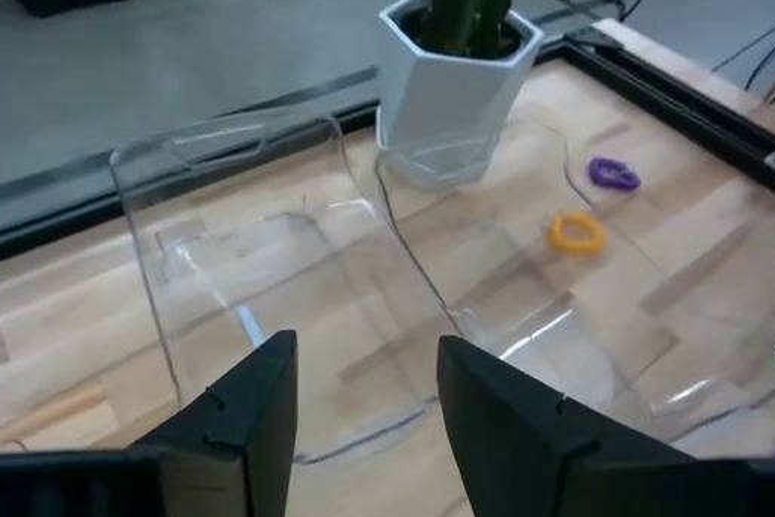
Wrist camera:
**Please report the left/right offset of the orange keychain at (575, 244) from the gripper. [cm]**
22.1 cm to the right or so.

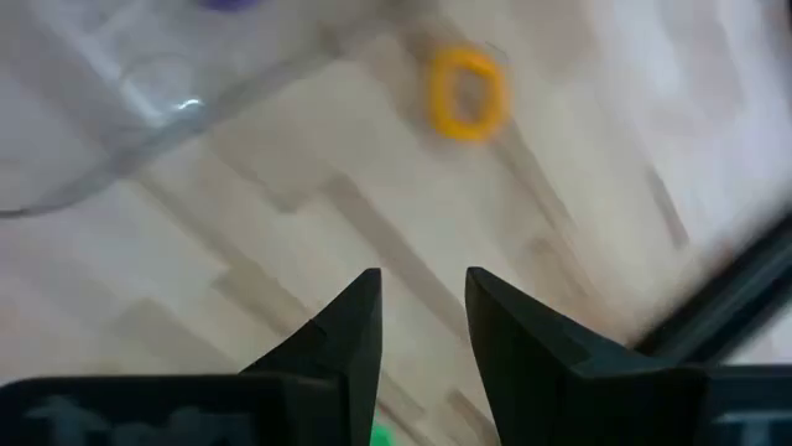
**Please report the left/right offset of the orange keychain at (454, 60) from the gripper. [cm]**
2.5 cm to the right or so.

